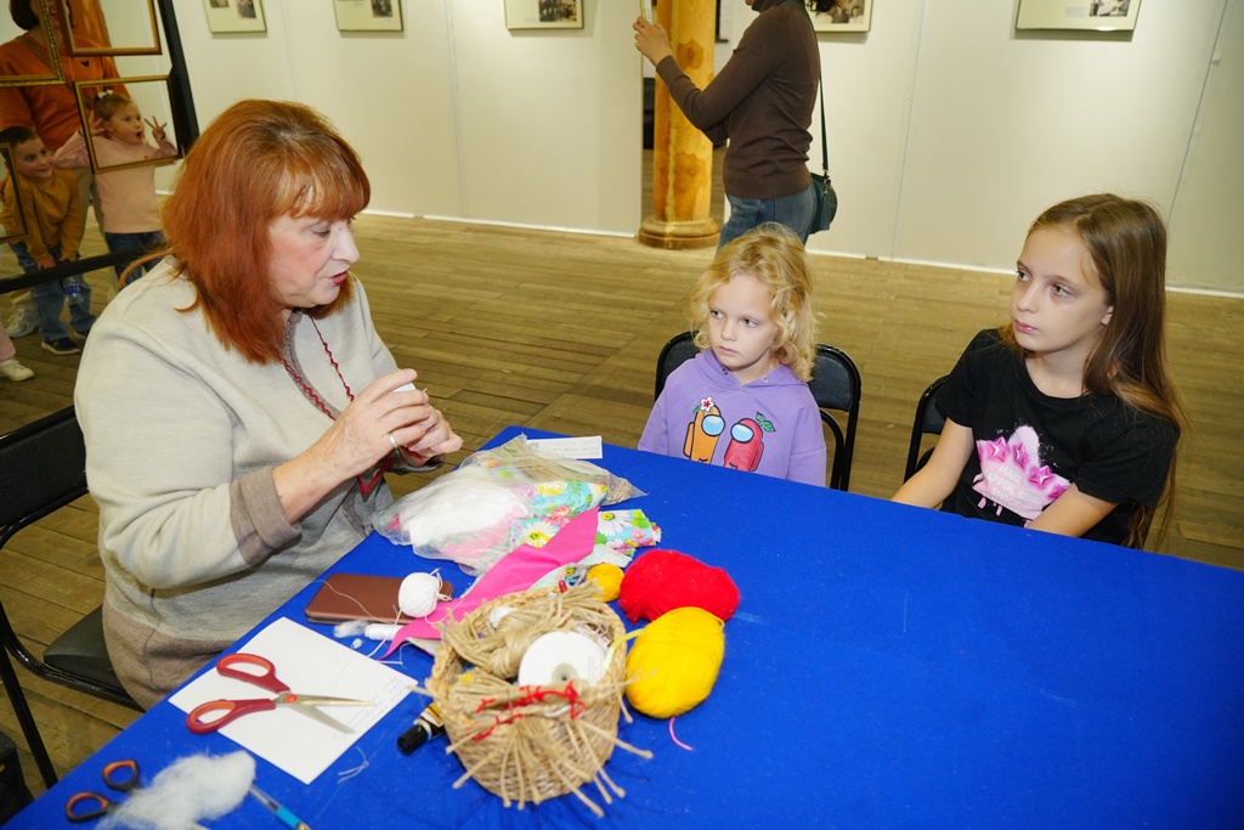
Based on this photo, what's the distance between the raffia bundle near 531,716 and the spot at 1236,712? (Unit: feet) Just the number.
2.5
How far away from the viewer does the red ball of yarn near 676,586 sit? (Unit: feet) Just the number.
3.6
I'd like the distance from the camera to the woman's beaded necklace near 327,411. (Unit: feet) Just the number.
4.6
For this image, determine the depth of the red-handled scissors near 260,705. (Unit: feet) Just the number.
3.3
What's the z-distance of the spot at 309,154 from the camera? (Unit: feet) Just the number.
4.0
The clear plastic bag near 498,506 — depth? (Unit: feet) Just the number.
4.3
